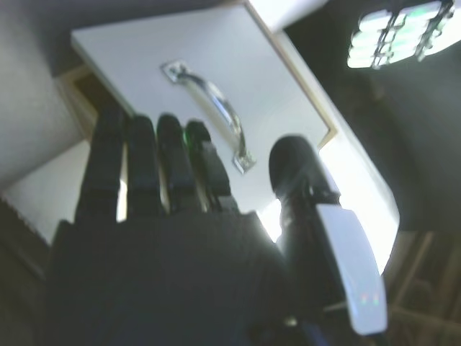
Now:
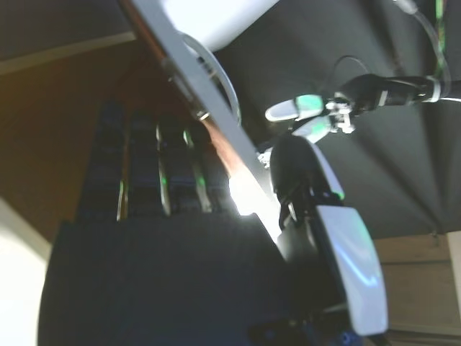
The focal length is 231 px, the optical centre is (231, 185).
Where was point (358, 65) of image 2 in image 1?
out of view
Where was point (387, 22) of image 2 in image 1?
out of view
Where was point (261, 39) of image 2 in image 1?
out of view
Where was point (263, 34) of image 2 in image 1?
out of view
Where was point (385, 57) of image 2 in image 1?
out of view
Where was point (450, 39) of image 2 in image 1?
out of view
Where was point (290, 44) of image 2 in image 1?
out of view
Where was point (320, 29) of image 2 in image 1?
out of view
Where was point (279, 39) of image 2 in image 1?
out of view
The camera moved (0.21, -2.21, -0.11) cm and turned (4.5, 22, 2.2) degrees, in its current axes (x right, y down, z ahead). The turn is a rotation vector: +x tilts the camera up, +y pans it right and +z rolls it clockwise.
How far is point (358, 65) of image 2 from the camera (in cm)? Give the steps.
Match in image 1: out of view, so can't triangulate
Estimated depth ≈ 64.6 cm
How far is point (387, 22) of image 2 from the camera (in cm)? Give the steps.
Match in image 1: out of view, so can't triangulate
Estimated depth ≈ 56.7 cm
